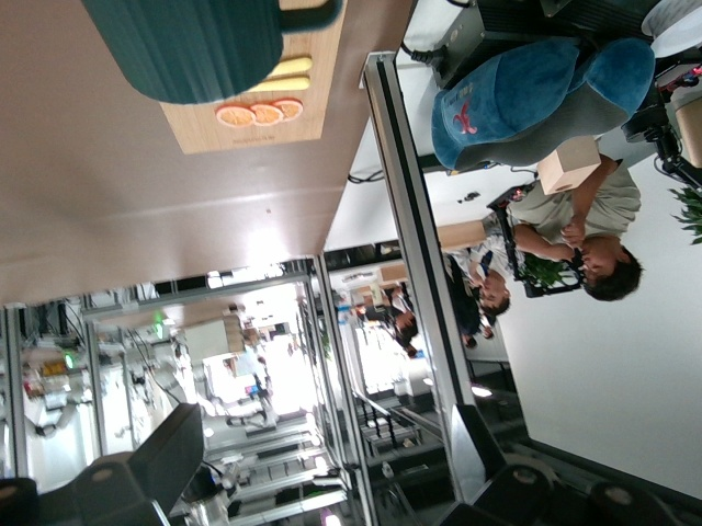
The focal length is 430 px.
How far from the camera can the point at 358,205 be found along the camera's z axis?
127.6 centimetres

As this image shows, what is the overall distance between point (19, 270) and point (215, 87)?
4.333 ft

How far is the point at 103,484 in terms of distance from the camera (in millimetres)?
100

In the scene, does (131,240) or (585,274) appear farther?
(585,274)

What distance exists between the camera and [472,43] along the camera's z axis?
0.55 m

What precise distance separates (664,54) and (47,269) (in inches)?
59.11

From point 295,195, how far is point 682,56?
83.1 cm

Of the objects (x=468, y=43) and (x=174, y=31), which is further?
(x=468, y=43)

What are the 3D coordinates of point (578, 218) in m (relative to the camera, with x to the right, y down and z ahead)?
(0.900, -0.198, 1.698)

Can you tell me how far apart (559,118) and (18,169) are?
871mm

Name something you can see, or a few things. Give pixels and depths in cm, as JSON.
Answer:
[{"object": "cup", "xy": [188, 44], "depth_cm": 16.5}]

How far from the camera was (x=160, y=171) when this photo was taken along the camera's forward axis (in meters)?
0.80

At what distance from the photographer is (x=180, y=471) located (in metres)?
0.13

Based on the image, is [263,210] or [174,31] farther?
[263,210]

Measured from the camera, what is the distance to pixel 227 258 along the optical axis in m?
1.56

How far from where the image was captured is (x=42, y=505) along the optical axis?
0.327ft

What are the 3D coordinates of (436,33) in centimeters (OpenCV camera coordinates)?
(11.4, -32.9, 59.2)

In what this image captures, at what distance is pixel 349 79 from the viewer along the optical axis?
0.63 metres
